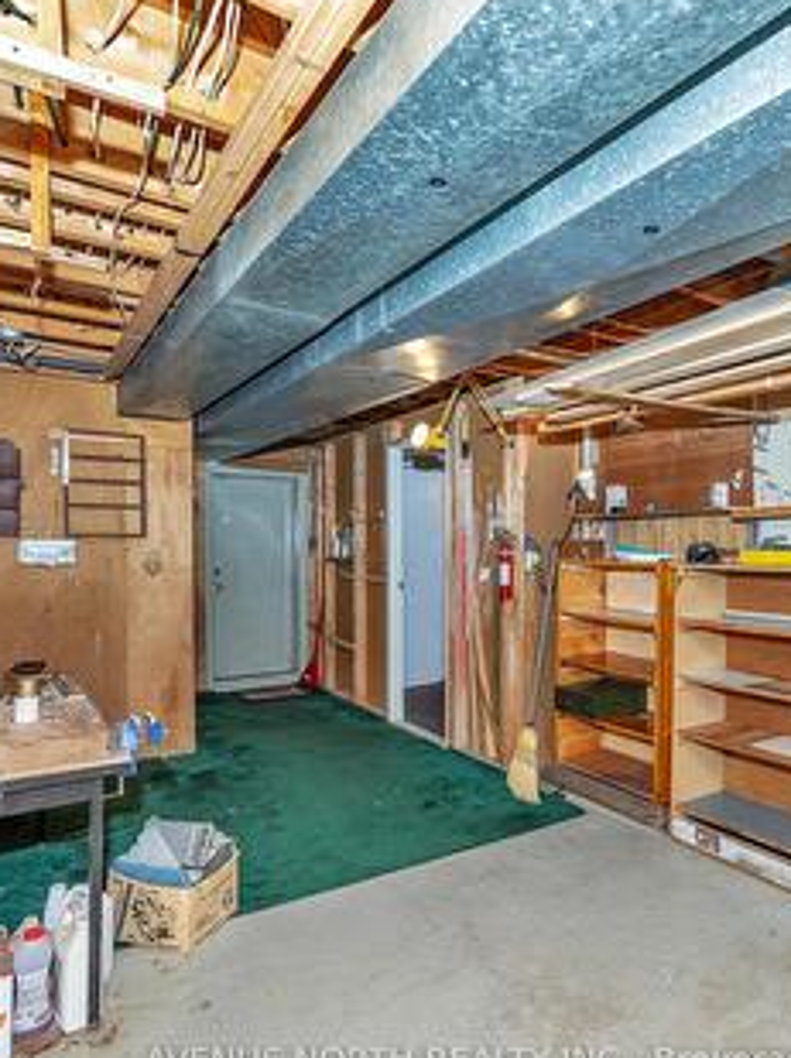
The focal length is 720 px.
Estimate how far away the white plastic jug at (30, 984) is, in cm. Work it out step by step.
Endpoints: (33, 915), (34, 1035)
Actual size ≈ 33.2 cm
Size in pixels = sqrt((34 - 33)^2 + (1035 - 915)^2) = 120 px
Distance from the camera = focal length * actual size / size in pixels = 720 * 33.2 / 120 = 199.2 cm
